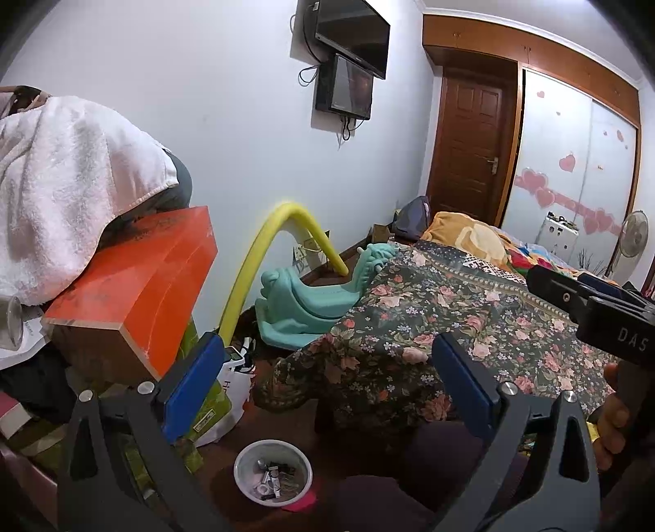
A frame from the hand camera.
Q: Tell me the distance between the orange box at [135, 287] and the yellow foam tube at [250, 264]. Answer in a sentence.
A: A straight line from the orange box at [135, 287] to the yellow foam tube at [250, 264] would be 31.6in long.
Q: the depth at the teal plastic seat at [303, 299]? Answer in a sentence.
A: In this image, the depth of the teal plastic seat at [303, 299] is roughly 37.5in.
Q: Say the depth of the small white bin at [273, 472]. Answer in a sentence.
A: The estimated depth of the small white bin at [273, 472] from the camera is 20.8in.
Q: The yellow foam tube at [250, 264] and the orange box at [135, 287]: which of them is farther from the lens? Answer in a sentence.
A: Given the yellow foam tube at [250, 264] and the orange box at [135, 287], the farther one from the lens is the yellow foam tube.
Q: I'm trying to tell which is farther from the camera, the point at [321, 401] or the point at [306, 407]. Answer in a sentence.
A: Between the point at [321, 401] and the point at [306, 407], the object deeper in the scene is the point at [306, 407].
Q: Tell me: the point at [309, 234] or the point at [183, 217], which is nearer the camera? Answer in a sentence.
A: Between the point at [309, 234] and the point at [183, 217], the one closer to the camera is the point at [183, 217].
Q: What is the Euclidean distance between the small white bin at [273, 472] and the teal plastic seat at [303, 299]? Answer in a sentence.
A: The actual distance between the small white bin at [273, 472] and the teal plastic seat at [303, 299] is close to 25.0in.
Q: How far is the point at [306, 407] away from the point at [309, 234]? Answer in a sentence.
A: Between the point at [306, 407] and the point at [309, 234], the distance is 33.5in.
